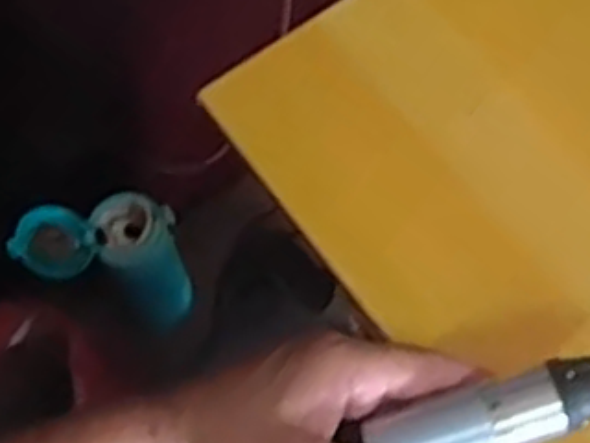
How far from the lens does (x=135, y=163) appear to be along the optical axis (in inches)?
34.81

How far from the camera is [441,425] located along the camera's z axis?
1.468 ft

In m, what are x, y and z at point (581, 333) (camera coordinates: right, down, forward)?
(0.135, 0.053, 0.511)

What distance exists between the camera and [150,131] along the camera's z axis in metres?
0.862

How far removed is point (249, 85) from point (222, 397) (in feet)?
0.628

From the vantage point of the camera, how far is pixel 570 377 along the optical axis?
1.465 feet

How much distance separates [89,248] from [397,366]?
1.449 ft

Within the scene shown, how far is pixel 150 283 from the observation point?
89.4 cm

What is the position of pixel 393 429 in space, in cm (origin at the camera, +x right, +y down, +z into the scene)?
(4.1, 8.7, 45.4)

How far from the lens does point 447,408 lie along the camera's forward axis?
45.1 centimetres

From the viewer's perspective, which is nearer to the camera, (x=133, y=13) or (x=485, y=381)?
(x=485, y=381)

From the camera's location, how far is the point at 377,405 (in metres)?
0.460

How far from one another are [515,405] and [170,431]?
0.142m

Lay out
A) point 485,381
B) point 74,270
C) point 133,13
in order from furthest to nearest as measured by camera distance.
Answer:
point 74,270, point 133,13, point 485,381

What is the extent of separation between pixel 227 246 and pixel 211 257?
0.75 inches

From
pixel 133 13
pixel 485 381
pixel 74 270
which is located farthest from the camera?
pixel 74 270

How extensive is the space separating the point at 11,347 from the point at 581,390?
0.545 m

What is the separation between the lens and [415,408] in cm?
45.9

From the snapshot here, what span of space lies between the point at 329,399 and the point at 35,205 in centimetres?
44.6

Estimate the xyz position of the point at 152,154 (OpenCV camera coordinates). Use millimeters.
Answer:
(-117, -55, 888)

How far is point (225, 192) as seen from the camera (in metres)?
1.032

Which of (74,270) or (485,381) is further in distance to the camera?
(74,270)
